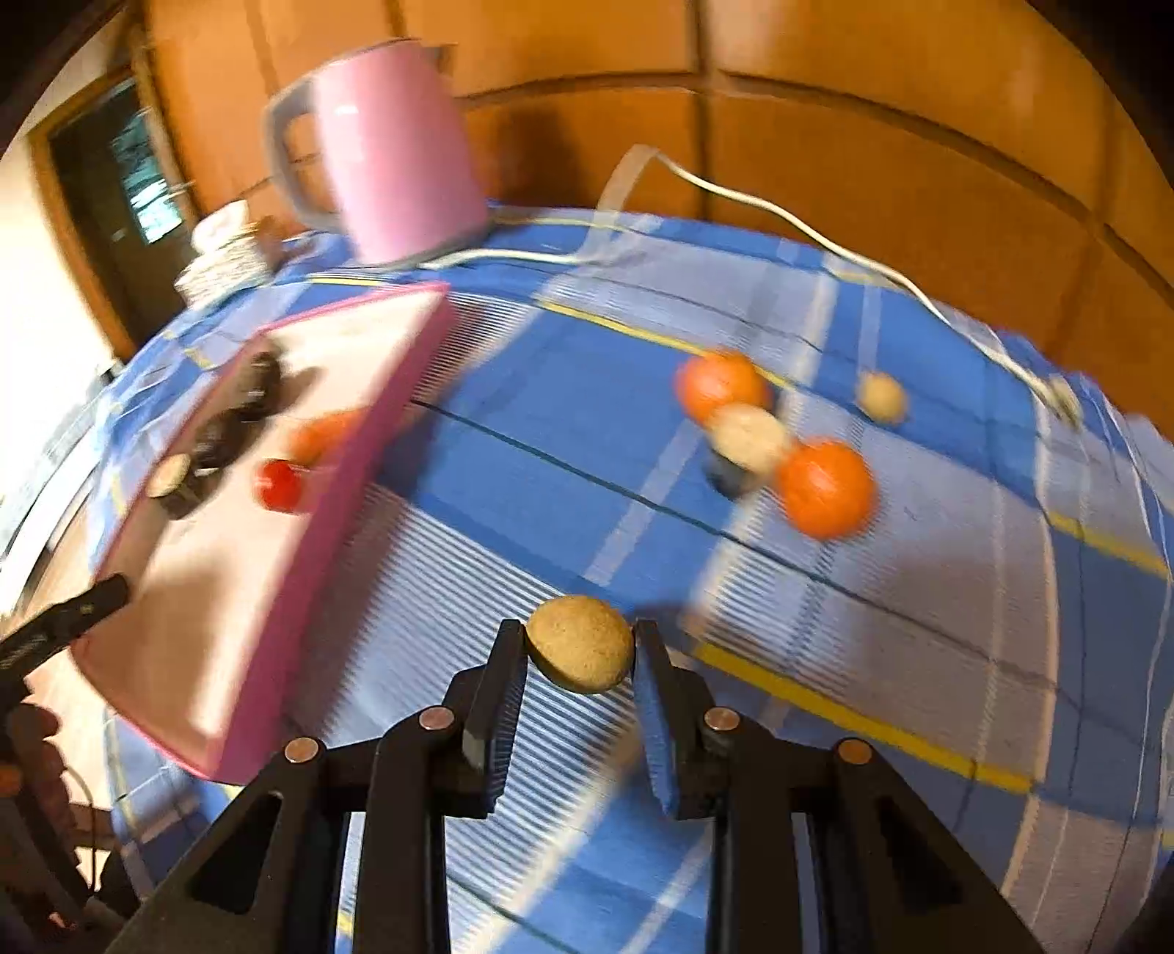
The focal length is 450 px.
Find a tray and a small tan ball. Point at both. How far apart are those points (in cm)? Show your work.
Tray: at (202, 597), depth ≈ 16.3 cm
Small tan ball: at (580, 643), depth ≈ 10.9 cm
Difference across the image ≈ 18.8 cm
Depth difference = 16.3 − 10.9 = 5.4 cm
Distance = √(difference across the image² + depth difference²) = √(18.8² + 5.4²) = 19.6 cm
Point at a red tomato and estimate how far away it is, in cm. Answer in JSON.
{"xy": [279, 481], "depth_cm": 17.6}
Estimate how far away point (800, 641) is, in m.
0.14
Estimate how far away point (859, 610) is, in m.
0.14
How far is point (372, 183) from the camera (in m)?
0.28
